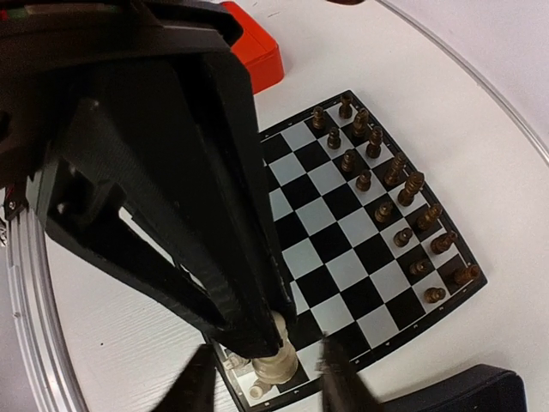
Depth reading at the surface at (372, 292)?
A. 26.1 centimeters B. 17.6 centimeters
A.
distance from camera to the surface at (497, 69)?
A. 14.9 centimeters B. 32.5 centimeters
B.
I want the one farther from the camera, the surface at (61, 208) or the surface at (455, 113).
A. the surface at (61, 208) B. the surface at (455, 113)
B.
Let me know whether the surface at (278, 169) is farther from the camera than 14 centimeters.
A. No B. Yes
B.
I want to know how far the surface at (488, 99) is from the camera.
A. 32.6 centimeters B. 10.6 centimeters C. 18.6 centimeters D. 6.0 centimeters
A.
